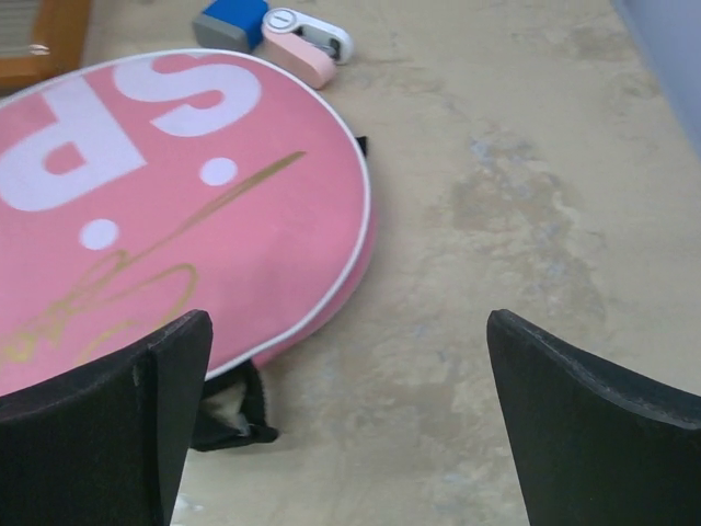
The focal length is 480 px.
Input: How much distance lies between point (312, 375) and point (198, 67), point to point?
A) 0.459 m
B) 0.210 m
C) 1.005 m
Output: B
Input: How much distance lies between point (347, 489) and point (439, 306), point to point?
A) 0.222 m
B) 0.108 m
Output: B
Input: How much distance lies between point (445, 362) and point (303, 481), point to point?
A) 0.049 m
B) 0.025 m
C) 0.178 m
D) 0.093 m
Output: D
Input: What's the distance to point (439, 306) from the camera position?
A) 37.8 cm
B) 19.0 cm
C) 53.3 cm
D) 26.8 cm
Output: D
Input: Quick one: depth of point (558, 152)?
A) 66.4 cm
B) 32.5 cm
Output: B
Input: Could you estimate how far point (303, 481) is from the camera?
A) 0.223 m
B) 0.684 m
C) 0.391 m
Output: A
